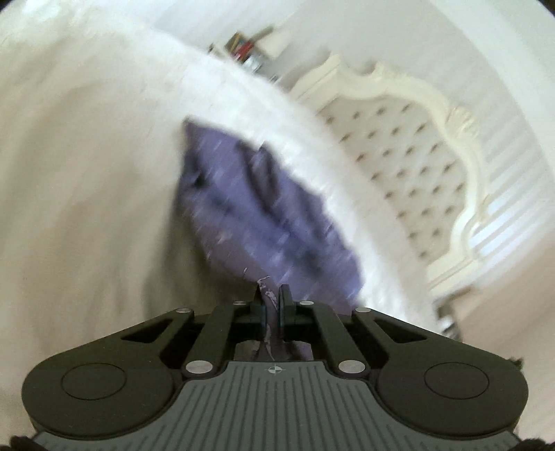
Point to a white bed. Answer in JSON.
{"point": [87, 194]}
